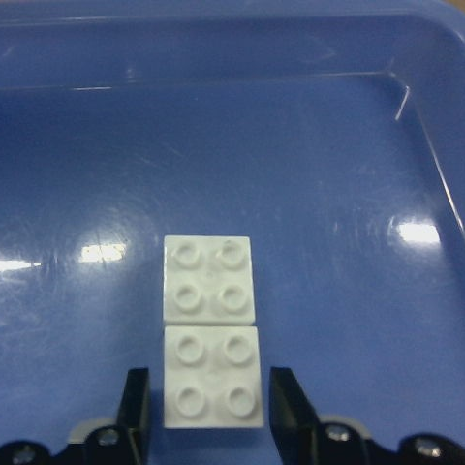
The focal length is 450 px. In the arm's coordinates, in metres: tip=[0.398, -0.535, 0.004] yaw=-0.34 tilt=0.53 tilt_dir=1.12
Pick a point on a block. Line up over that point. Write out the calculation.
Block: at (211, 362)
Spot straight below the gripper: (210, 397)
Gap right in the image ≈ -0.001 m
Gap up in the image ≈ 0.010 m
Image right, in the arm's axes = (cos(yaw), sin(yaw)) = (cos(-0.34), sin(-0.34)) = (0.943, -0.333)
Image up, in the arm's axes = (-sin(yaw), cos(yaw)) = (0.333, 0.943)
Move = gap right × image right + gap up × image up = -0.001 × (0.943, -0.333) + 0.010 × (0.333, 0.943) = (0.002, 0.010) m
New position = tip + move = (0.398, -0.535) + (0.002, 0.010) = (0.400, -0.525) m
Length of the move = √(0.002² + 0.010²) = 0.010 m
Already lined up (within 0.02 m)? 0.010 < 0.02, so yes
